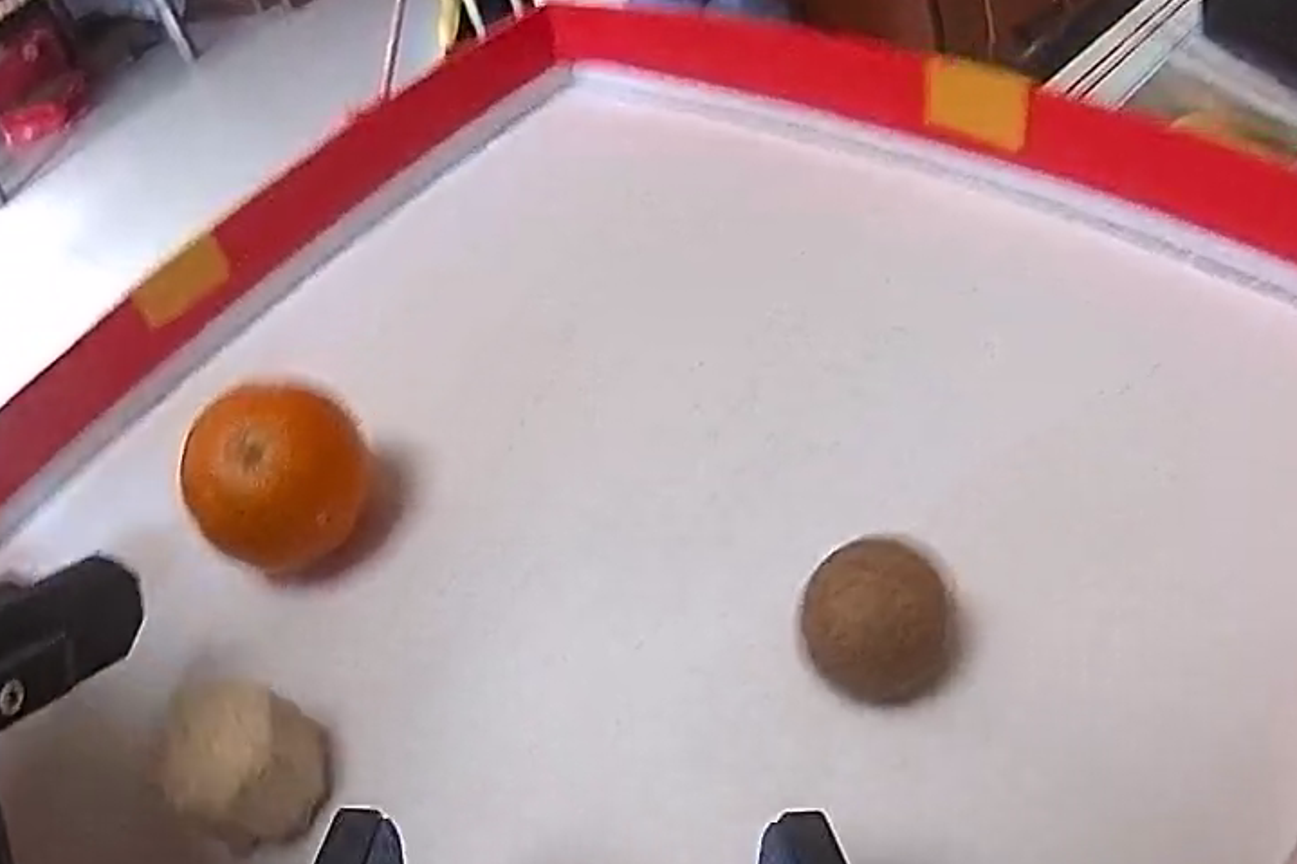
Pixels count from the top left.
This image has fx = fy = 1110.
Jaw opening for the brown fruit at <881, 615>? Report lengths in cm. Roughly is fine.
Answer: about 2 centimetres
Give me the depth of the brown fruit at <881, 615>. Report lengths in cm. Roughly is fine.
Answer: about 15 centimetres
